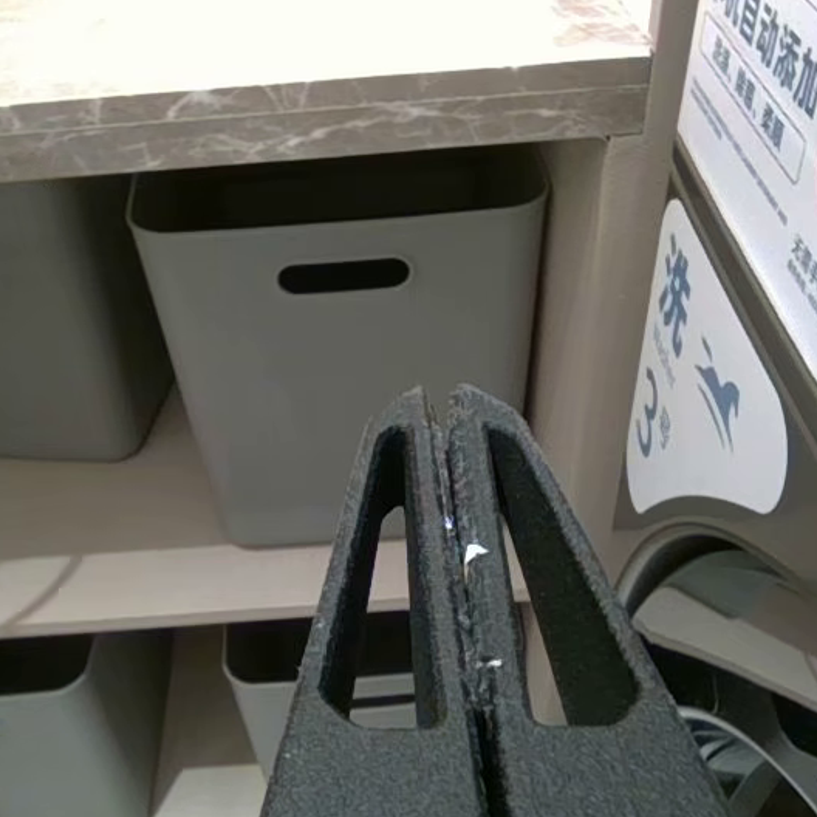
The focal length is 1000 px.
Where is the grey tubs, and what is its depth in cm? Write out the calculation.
Location: (339, 345)
Edge pixels: (172, 364), (535, 336)
Apparent size = √((535 − 172)² + (364 − 336)²) = 364 px
Physical size ≈ 23.5 cm
Distance from the camera = focal length × physical size / apparent size = 1000 × 23.5 / 364 = 64.6 cm
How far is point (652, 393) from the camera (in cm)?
40.7
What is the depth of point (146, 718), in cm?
103.3
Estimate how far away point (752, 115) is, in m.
0.28
